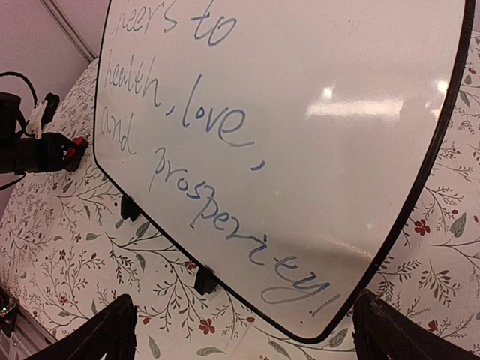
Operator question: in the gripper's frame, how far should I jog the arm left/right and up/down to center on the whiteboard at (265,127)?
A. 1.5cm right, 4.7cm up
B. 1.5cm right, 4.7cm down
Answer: A.
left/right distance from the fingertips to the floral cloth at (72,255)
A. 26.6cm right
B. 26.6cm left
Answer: B.
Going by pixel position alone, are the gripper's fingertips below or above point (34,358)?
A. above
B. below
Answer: A.
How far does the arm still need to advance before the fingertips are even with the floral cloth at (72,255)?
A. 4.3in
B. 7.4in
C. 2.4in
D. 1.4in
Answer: B.
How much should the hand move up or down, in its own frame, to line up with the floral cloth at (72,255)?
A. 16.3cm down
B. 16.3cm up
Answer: A.
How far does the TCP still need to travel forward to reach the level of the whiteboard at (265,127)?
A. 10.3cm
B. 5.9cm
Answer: A.
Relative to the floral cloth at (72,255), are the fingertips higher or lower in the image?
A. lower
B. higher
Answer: A.
